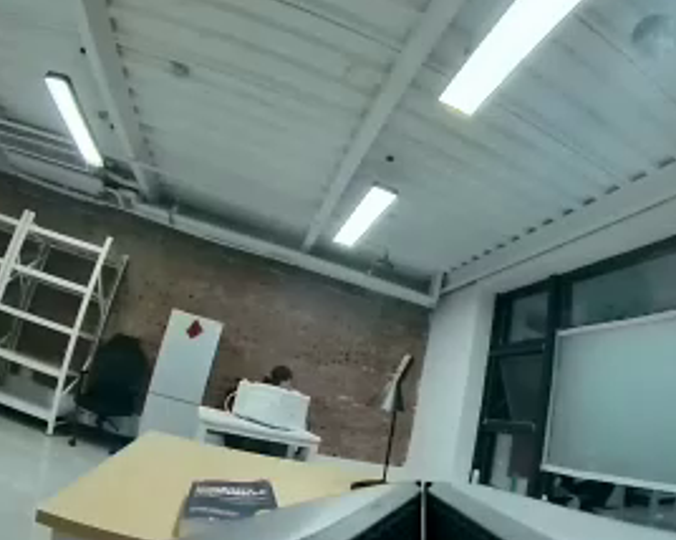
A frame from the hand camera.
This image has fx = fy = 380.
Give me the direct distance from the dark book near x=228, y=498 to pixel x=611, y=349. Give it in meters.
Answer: 2.88
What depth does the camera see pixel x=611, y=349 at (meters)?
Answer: 2.41
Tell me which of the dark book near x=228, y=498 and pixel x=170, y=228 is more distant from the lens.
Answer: pixel x=170, y=228
